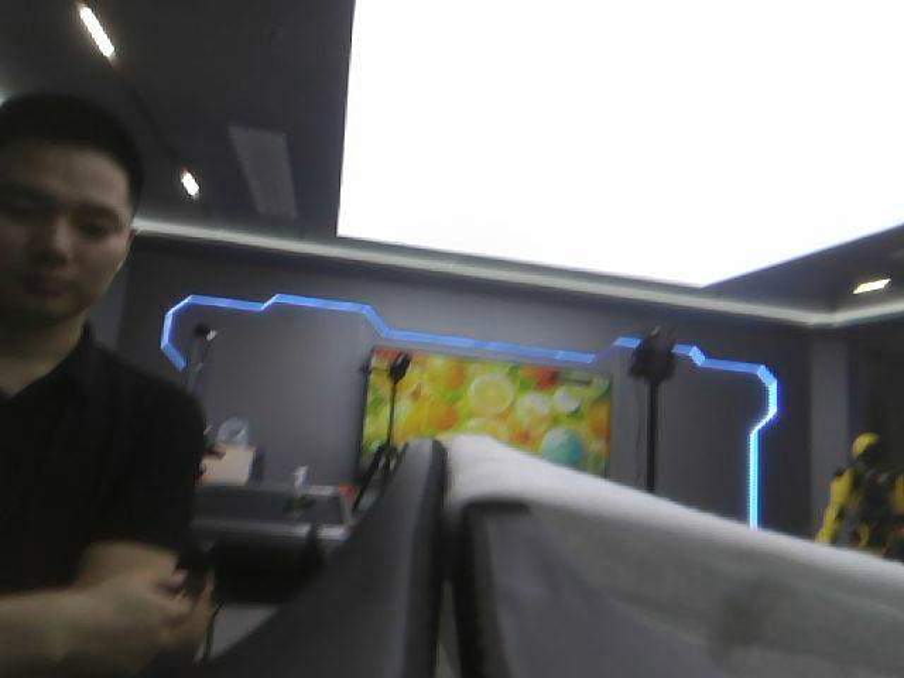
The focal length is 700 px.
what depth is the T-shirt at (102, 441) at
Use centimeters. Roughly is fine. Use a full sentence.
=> From the viewpoint of this photo, the T-shirt at (102, 441) is 74 centimeters away.
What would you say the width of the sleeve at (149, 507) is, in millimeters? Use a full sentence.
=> Measured across, the sleeve at (149, 507) comes to 78 millimeters.
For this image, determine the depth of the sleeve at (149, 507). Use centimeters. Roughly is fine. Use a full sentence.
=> The camera is separated from the sleeve at (149, 507) by 75 centimeters.
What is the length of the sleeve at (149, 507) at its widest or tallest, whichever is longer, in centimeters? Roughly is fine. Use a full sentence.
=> Lengthwise, the sleeve at (149, 507) comes in at around 17 centimeters.
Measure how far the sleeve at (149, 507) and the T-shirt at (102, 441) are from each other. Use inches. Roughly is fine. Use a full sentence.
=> Measured point to point, the sleeve at (149, 507) and the T-shirt at (102, 441) are 3 inches apart.
